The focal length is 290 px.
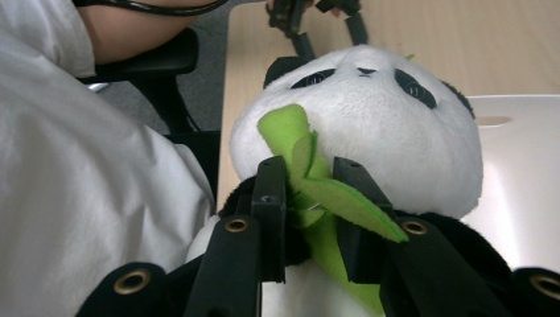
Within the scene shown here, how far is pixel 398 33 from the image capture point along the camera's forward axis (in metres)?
0.46

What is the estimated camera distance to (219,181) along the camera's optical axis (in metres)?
0.42

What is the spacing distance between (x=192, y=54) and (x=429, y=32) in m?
0.39

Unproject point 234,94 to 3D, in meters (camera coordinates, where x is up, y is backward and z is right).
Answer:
(0.106, -0.467, -0.073)

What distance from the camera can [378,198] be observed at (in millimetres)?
76

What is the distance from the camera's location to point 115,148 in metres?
0.44

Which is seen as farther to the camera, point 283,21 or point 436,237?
point 283,21

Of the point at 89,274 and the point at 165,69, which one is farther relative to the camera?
the point at 165,69

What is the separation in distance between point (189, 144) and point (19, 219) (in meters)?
0.29

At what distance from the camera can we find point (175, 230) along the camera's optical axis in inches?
17.80

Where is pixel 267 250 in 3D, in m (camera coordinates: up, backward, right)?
(-0.025, -0.078, -0.003)

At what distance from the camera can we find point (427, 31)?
1.508ft

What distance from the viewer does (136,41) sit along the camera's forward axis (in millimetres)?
429

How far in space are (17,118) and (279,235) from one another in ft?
1.27

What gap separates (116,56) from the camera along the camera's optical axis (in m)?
0.44

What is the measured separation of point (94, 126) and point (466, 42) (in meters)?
0.58

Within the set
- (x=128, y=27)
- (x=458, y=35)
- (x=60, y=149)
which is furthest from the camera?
(x=458, y=35)
